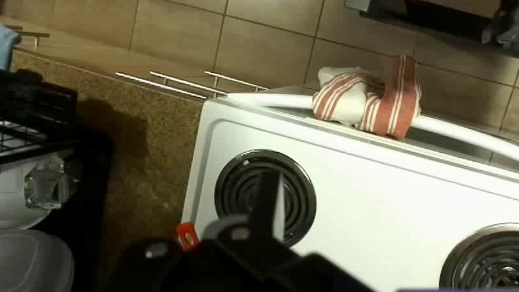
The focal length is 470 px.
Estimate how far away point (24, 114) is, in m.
0.829
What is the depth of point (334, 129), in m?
0.828
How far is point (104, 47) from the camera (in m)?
1.633
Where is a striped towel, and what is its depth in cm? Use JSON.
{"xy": [358, 101], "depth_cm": 84.5}
